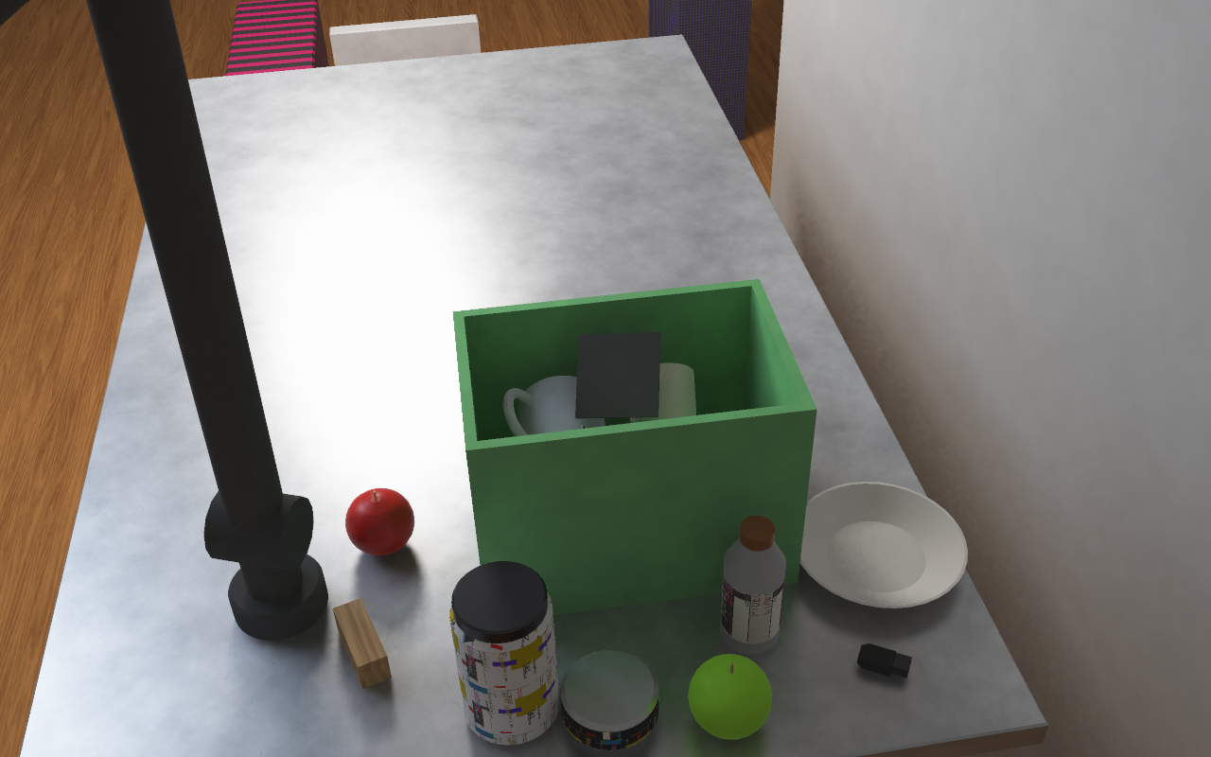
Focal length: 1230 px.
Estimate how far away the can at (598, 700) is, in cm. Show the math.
Actual size ≈ 8.3 cm
Endpoints: (561, 700), (658, 700)
Size in the image = 658 - 561 = 97 px
Depth = focal length · actual size / size in the image = 1230 · 8.3 / 97 = 105.2 cm
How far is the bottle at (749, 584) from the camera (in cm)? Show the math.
Actual size ≈ 5.3 cm
Endpoints: (723, 582), (783, 587)
Size in the image = √((783 - 723)² + (587 - 582)²) = 60 px
Depth = focal length · actual size / size in the image = 1230 · 5.3 / 60 = 108.7 cm
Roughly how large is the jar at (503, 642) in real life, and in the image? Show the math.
Actual size ≈ 16.2 cm
Endpoints: (495, 561), (514, 744)
Size in the image = √((514 - 495)² + (744 - 561)²) = 184 px
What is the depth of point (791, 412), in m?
1.049
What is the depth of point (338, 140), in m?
1.914
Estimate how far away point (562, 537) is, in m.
1.102
